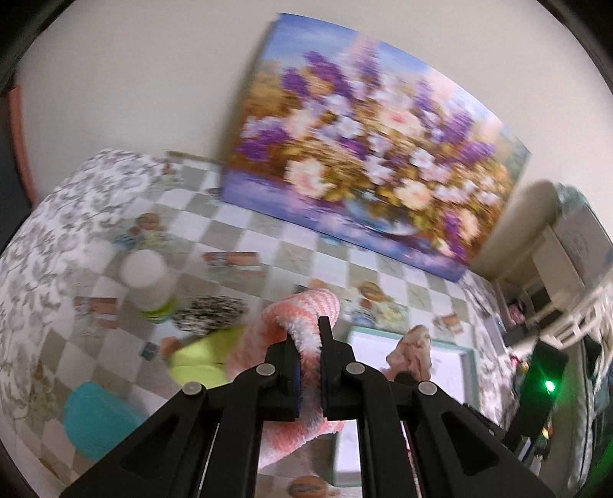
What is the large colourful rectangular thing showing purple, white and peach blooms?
A painting or print of flowers

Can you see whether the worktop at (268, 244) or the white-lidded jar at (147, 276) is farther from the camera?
the worktop

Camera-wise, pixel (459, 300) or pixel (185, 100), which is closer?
pixel (185, 100)

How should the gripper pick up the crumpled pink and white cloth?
Pinch a raised fold of the cloth gently and lift it slowly so it doesn't drag other things along.

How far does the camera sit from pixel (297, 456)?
about 0.223 meters

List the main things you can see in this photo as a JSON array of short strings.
["flower painting", "checked tablecloth", "white-lidded container", "crumpled pink and white cloth", "black and white patterned cloth", "yellow-green object", "teal object", "white tray with green rim", "black gripper"]

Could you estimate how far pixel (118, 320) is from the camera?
about 0.251 meters

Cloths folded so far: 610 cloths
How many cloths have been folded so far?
610 cloths

